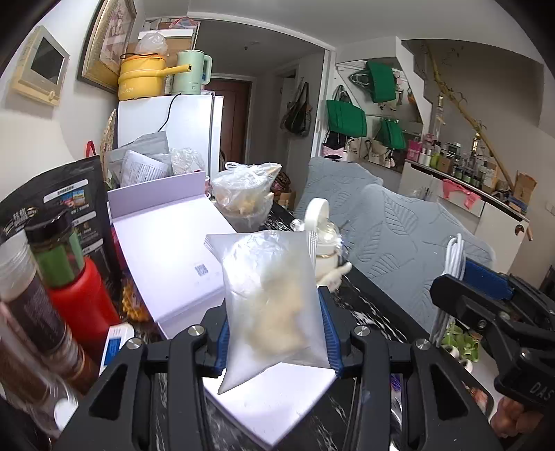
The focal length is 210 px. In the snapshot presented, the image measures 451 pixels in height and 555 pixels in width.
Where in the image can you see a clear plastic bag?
(274, 305)

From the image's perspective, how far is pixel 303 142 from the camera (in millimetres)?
2128

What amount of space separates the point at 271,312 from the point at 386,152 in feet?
8.803

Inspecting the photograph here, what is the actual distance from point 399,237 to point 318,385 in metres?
0.440

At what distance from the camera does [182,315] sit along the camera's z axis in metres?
0.278

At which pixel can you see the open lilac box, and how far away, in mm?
[277, 413], 203 mm

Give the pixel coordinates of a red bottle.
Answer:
(79, 305)

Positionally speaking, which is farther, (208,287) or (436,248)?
(436,248)

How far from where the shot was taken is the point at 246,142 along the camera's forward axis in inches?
145.11

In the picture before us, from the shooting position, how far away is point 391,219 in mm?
541

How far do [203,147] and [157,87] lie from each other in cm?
38.8

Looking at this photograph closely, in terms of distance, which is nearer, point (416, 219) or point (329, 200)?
point (416, 219)

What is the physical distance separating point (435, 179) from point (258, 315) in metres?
1.715

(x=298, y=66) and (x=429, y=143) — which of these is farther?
(x=298, y=66)

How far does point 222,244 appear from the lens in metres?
0.110

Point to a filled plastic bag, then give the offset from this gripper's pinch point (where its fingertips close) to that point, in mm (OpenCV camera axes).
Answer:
(242, 194), offset (-78, -128, 357)

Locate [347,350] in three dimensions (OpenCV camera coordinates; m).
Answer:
(0.027, 0.045, 0.070)

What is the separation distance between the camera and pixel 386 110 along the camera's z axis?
2.017 m

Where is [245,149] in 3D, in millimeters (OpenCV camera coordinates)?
(-579, -1601, 3764)

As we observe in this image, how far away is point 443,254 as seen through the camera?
40.9 centimetres

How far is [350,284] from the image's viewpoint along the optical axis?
462 mm
